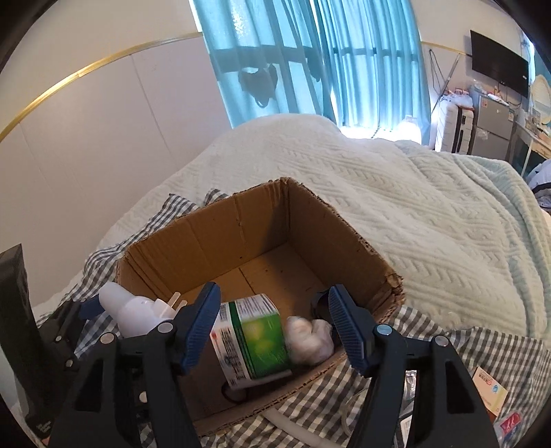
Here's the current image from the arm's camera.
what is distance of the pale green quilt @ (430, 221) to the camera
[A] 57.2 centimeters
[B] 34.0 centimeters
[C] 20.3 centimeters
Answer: B
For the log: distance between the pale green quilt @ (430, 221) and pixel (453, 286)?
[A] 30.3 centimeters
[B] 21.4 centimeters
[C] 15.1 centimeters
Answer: C
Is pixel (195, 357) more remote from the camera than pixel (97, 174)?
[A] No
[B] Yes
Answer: A
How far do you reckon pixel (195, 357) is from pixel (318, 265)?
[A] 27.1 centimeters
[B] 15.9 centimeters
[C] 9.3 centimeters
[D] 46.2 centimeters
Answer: A
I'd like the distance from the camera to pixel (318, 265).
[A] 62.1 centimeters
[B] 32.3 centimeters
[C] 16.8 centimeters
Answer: B
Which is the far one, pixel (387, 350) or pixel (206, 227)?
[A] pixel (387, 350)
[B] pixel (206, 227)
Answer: B
